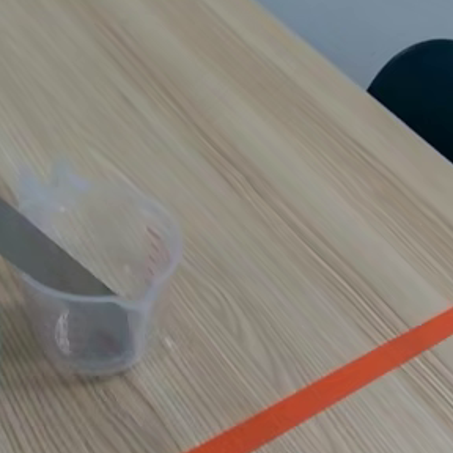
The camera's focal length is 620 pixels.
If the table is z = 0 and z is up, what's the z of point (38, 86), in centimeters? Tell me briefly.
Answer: Its height is 0.0 centimetres.
